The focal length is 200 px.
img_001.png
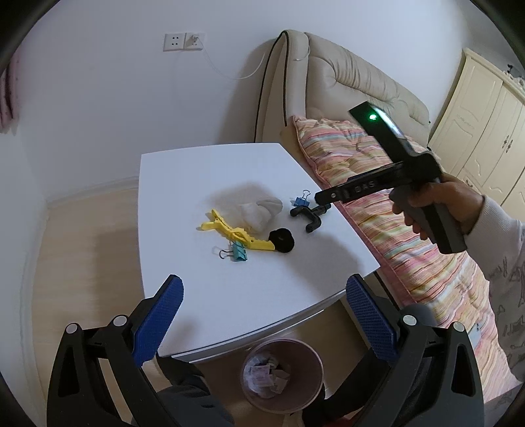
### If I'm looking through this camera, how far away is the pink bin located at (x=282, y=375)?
483 millimetres

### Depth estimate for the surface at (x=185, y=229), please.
268 millimetres

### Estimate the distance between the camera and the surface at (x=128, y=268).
657 millimetres

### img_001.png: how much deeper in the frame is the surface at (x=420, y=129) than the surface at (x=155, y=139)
355 millimetres

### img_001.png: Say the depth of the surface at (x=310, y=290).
249 millimetres

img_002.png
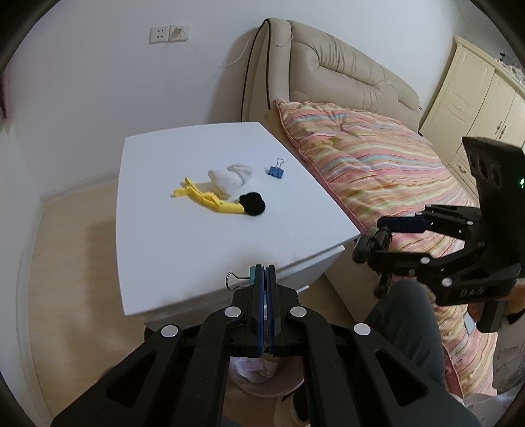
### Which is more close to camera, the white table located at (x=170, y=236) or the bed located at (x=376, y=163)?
The white table

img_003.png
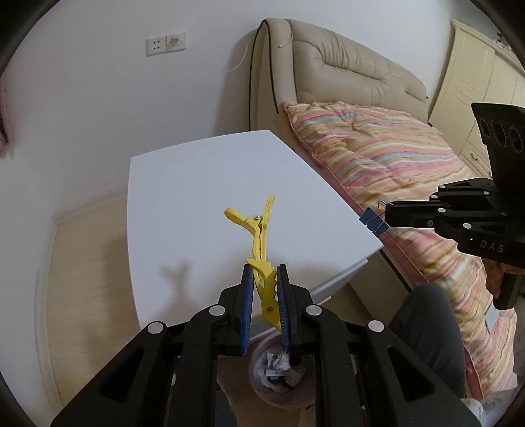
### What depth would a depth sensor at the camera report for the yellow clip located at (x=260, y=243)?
128 millimetres

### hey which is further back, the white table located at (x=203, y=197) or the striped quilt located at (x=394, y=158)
The striped quilt

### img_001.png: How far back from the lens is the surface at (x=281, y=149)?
491 millimetres

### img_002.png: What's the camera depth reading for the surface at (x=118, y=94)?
579 millimetres

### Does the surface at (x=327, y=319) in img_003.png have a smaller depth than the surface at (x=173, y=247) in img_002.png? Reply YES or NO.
YES

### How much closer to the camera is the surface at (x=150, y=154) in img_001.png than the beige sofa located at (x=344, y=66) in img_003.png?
312 millimetres

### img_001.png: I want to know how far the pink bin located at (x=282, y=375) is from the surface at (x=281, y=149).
647 millimetres

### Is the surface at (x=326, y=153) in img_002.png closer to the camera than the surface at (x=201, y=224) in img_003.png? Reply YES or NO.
NO

